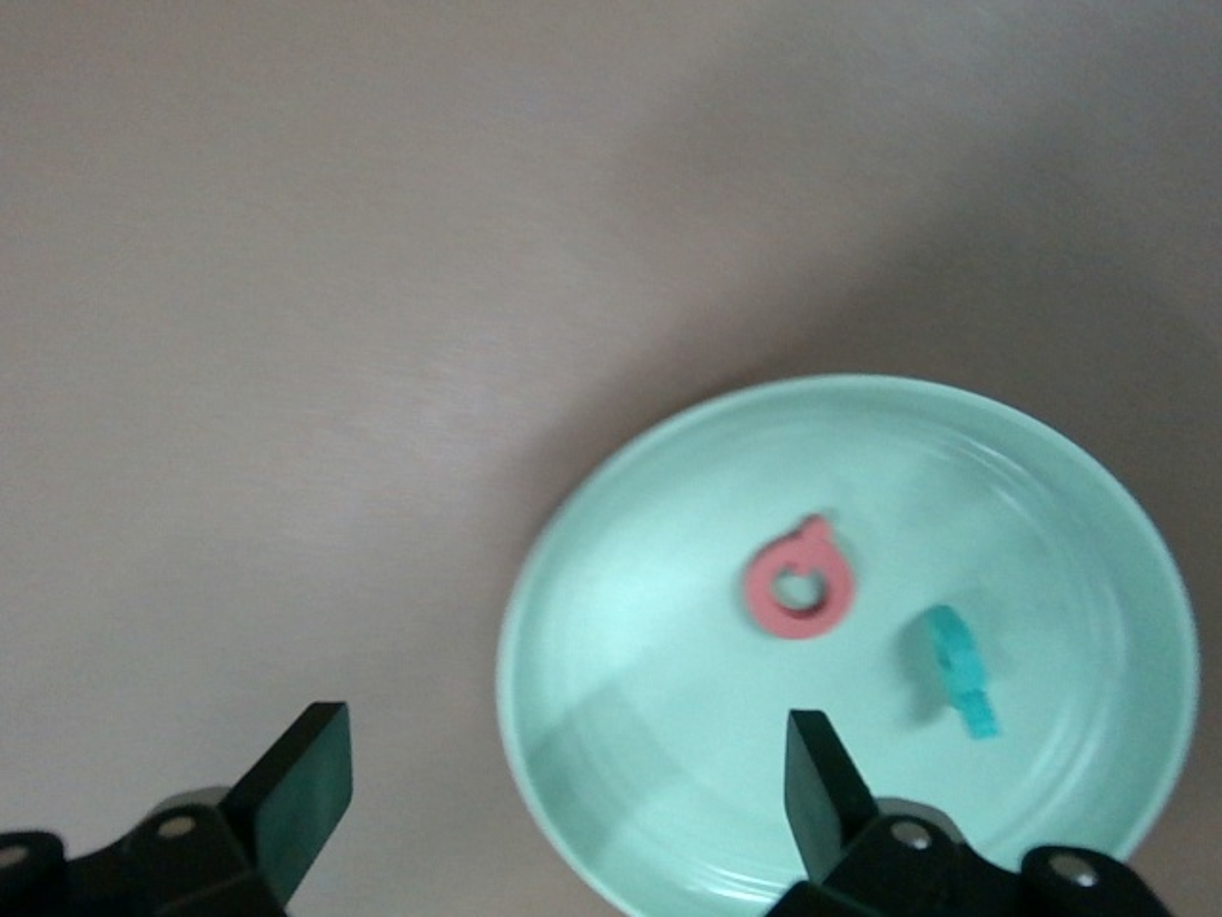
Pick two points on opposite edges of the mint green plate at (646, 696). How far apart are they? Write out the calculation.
Physical span ≈ 19.5 cm
Edge pixels: (499, 693), (1181, 581)
Span in the image = √((1181 - 499)² + (693 - 581)²) = 691 px
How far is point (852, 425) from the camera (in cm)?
20.9
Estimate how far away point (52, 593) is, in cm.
26.1
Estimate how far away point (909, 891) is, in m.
0.093
